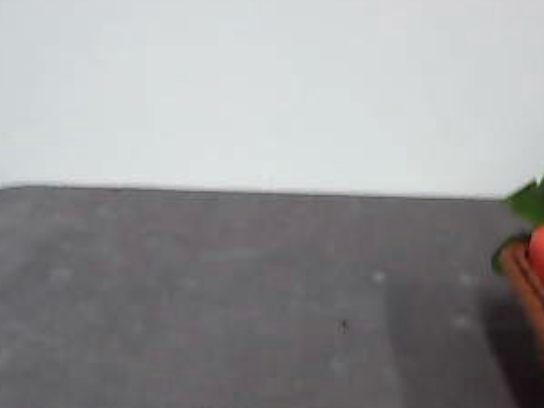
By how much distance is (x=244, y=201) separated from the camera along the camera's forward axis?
0.764 meters

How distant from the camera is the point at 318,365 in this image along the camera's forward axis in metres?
0.481

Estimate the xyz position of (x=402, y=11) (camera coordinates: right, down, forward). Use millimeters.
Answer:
(110, -163, 728)

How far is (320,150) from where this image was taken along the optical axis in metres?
0.769

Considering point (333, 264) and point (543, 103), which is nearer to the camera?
point (333, 264)

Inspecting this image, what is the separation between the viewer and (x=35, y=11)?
73.0 centimetres

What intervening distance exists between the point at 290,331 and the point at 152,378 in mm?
103

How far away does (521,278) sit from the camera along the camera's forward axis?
461 mm

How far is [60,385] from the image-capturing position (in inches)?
17.71

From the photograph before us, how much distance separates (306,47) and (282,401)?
0.384 meters

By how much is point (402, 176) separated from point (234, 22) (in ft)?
0.683

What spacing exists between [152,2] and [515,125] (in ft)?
1.115

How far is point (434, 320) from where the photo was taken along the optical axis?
54.3 cm

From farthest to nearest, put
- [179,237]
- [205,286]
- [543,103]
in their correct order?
1. [543,103]
2. [179,237]
3. [205,286]

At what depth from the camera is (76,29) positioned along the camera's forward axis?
2.411ft

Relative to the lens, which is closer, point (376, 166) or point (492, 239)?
point (492, 239)

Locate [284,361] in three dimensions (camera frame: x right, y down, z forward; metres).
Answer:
(0.008, 0.094, 0.484)

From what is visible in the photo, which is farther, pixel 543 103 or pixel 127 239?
pixel 543 103

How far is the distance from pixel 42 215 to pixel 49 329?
22.3 cm

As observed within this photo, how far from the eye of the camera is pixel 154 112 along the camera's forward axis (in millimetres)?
758

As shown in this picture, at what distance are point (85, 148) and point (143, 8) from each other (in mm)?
140

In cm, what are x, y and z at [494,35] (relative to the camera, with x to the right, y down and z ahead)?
(18.9, -14.3, 73.4)

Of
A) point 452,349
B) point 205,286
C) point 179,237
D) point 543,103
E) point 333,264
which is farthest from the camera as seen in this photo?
point 543,103
